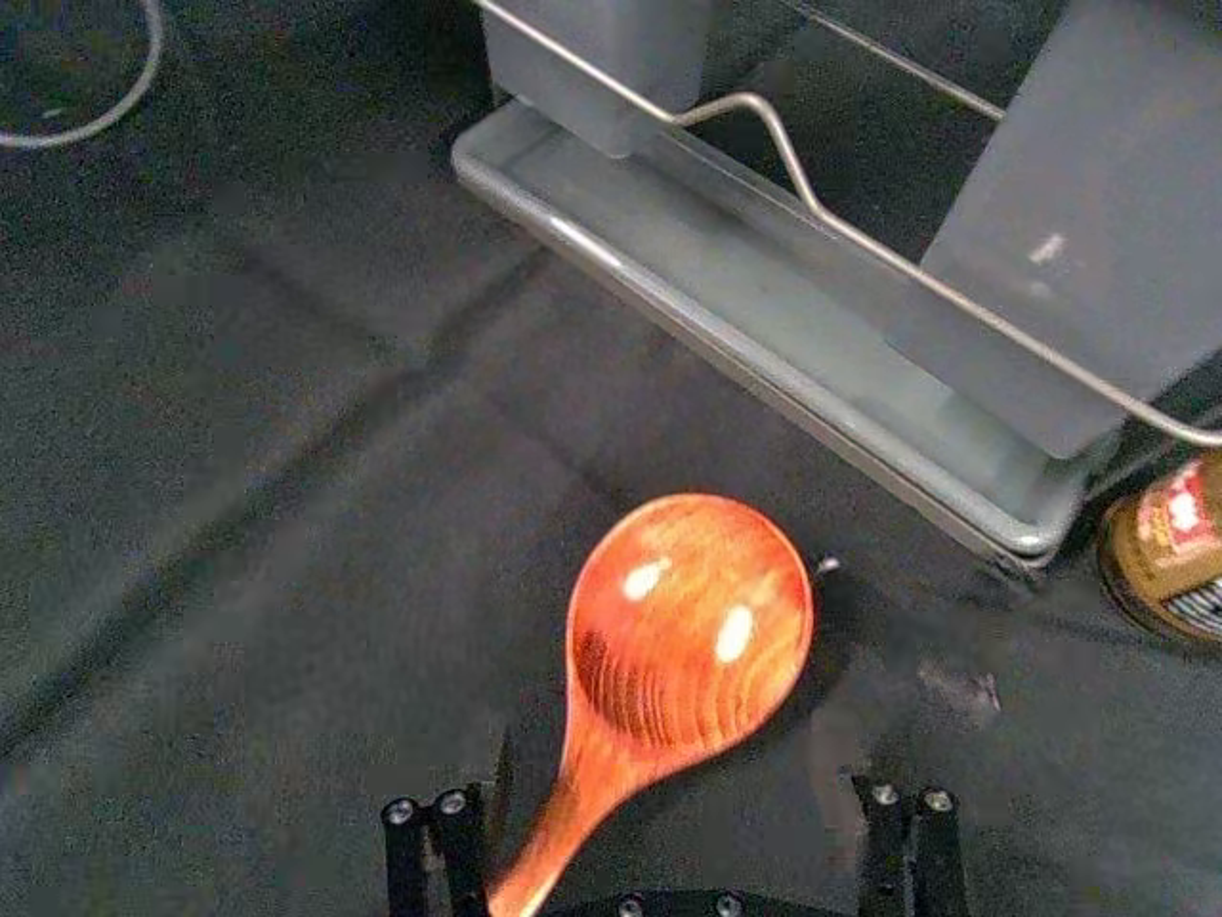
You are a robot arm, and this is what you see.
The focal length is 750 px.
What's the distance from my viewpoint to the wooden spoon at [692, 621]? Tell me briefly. Approximately 201 mm.
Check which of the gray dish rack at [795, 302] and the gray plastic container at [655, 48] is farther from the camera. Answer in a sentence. That would be the gray dish rack.
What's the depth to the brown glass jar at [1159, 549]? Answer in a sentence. The depth is 194 mm.
